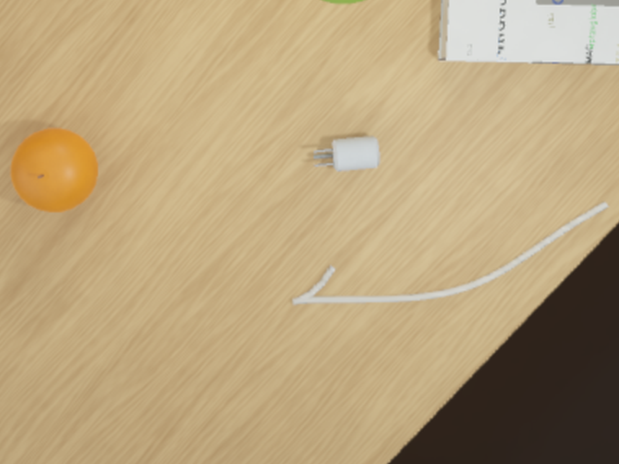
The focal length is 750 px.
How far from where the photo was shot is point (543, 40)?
0.65m

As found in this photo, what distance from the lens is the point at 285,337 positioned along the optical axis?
2.401ft

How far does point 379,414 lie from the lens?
0.75 m

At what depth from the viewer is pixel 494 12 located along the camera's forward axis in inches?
25.30

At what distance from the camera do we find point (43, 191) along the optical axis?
62.6 centimetres

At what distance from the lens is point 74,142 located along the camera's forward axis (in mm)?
635

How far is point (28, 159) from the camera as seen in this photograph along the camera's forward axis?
621 mm

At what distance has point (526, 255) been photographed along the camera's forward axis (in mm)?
717
